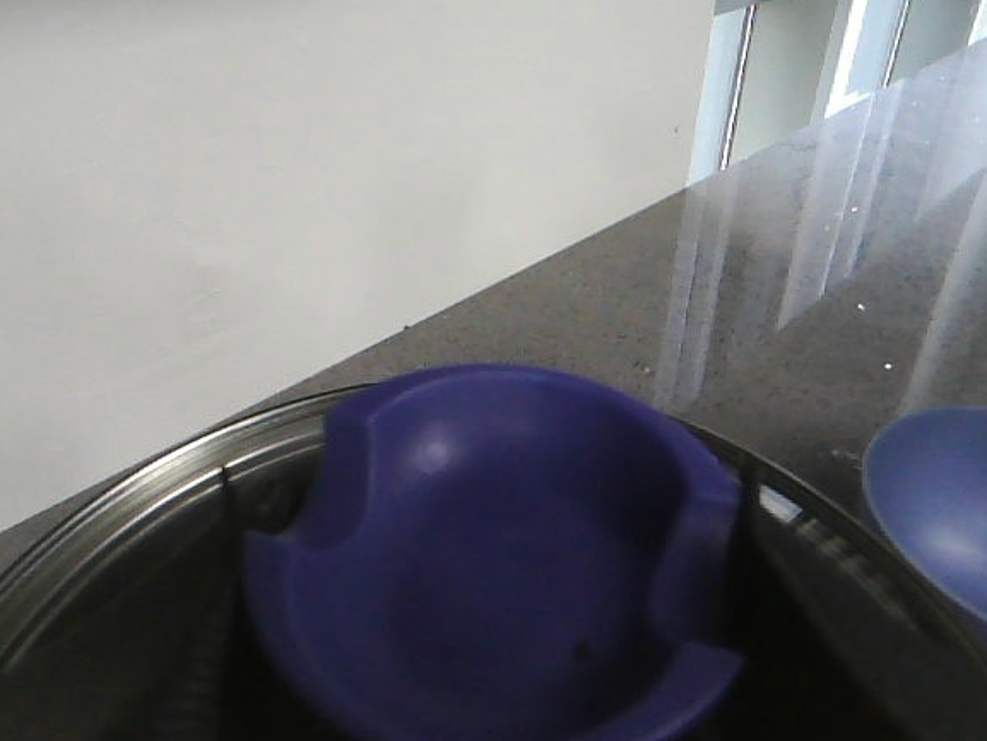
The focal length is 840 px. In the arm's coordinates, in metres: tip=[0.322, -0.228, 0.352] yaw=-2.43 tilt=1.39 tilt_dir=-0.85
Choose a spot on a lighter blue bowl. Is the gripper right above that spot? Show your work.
Lighter blue bowl: pixel (955, 476)
Where the gripper would land: (499, 536)
Error right in the image ≈ 0.212 m
Error up in the image ≈ 0.216 m
Image right, in the arm's axes = (cos(yaw), sin(yaw)) = (cos(-2.43), sin(-2.43)) = (-0.757, -0.653)
Image up, in the arm's axes = (-sin(yaw), cos(yaw)) = (0.653, -0.757)
Move = error right × image right + error up × image up = 0.212 × (-0.757, -0.653) + 0.216 × (0.653, -0.757) = (-0.019, -0.302) m
Target = tip + move = (0.322, -0.228) + (-0.019, -0.302) = (0.303, -0.530) m
Distance to move = √((-0.019)² + (-0.302)²) = 0.303 m
Lined up (within 0.02 m)? 0.303 ≥ 0.02, so no
